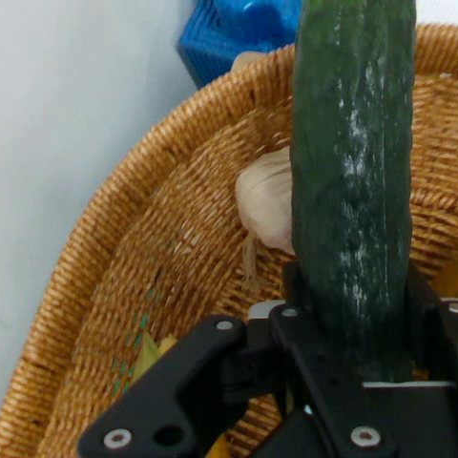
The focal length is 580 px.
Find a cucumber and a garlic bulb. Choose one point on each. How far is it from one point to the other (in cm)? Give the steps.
Cucumber: pixel (353, 78), depth ≈ 15.6 cm
Garlic bulb: pixel (263, 183), depth ≈ 24.0 cm
Gap in the image plane ≈ 3.2 cm
Depth gap = 24.0 − 15.6 = 8.4 cm
Distance = √(gap in the image plane² + depth gap²) = √(3.2² + 8.4²) = 9.0 cm
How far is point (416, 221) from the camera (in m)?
0.27
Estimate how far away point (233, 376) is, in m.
0.14
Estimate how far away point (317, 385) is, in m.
0.11
